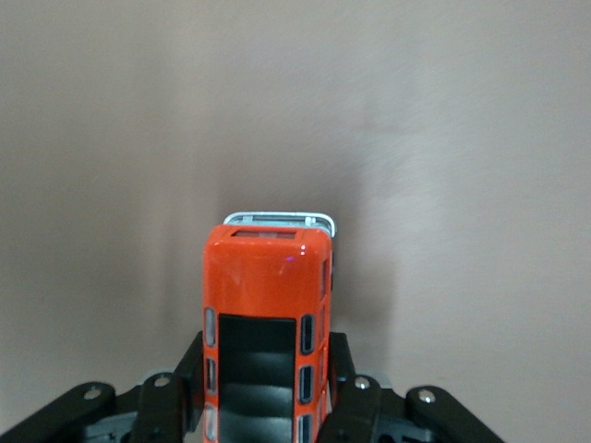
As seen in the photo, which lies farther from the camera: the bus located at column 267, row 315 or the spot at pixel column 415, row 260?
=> The spot at pixel column 415, row 260.
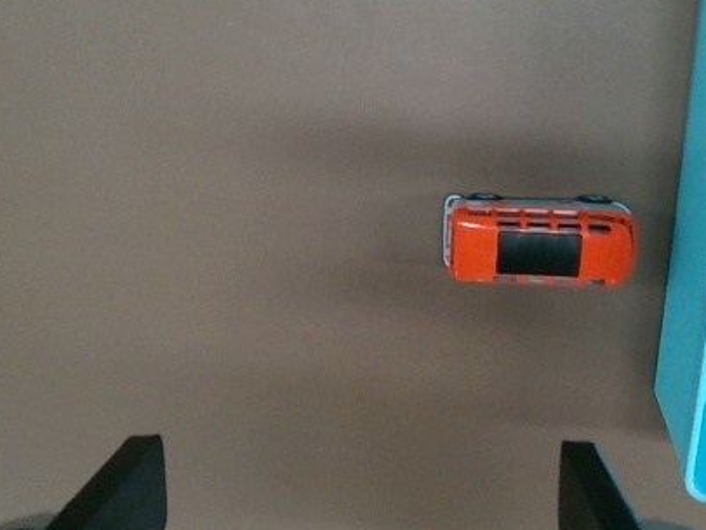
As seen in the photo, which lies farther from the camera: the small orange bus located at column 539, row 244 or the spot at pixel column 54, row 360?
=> The spot at pixel column 54, row 360.
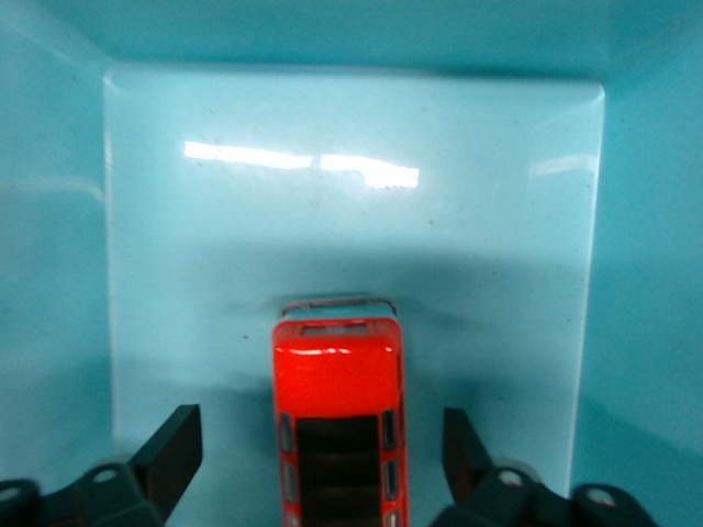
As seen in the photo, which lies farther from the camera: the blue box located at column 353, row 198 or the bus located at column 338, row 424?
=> The blue box.
